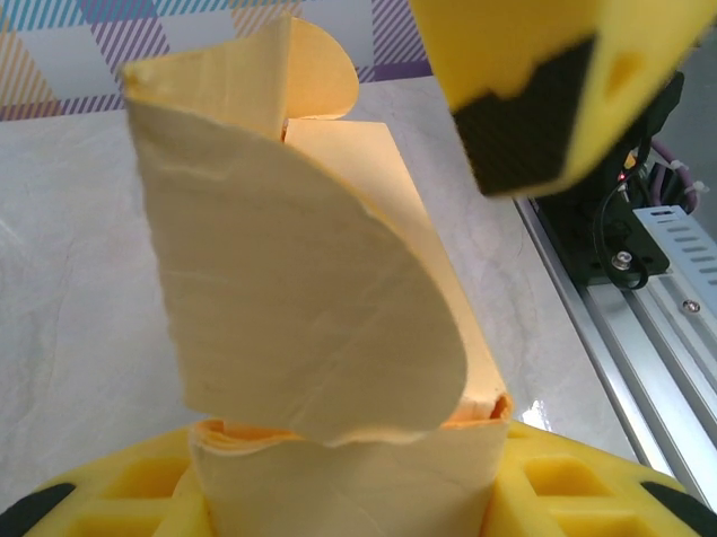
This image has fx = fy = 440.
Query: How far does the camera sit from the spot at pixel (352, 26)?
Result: From the lens, the spot at pixel (352, 26) is about 0.568 m away.
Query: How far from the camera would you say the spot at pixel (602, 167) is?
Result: Seen from the camera, the spot at pixel (602, 167) lies at a depth of 0.332 m.
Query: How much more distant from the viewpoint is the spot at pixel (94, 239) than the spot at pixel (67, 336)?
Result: The distance from the camera to the spot at pixel (94, 239) exceeds that to the spot at pixel (67, 336) by 0.067 m.
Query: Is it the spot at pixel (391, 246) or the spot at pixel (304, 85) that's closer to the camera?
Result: In this photo, of the spot at pixel (391, 246) and the spot at pixel (304, 85), the one closer to the camera is the spot at pixel (391, 246).
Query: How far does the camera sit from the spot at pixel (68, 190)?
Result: The spot at pixel (68, 190) lies at roughly 0.438 m from the camera.
